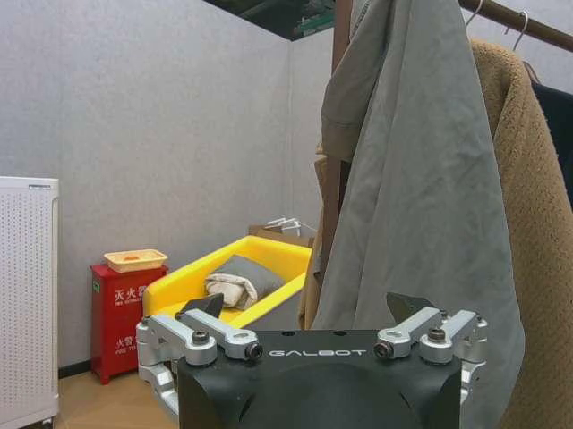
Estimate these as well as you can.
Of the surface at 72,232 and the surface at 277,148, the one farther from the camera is the surface at 277,148.
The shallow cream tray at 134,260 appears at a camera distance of 1.84m.
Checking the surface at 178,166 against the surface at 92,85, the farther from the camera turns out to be the surface at 178,166.
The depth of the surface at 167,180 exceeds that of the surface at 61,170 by 0.39m.
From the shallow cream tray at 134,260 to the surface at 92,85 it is 0.92m.
